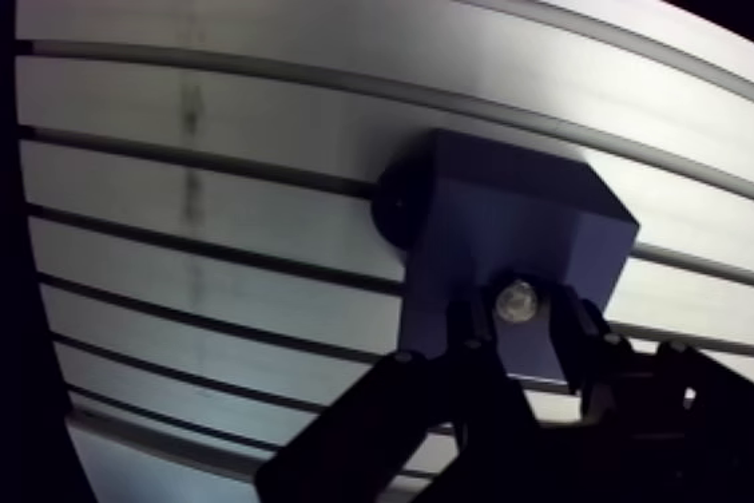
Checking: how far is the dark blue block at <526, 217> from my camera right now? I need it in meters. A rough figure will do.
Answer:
approx. 0.17 meters
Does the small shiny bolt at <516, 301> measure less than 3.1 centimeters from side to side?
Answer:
yes
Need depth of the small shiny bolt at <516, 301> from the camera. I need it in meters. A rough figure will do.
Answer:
approx. 0.18 meters
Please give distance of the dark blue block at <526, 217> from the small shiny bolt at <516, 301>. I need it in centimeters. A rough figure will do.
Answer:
approx. 3 centimeters
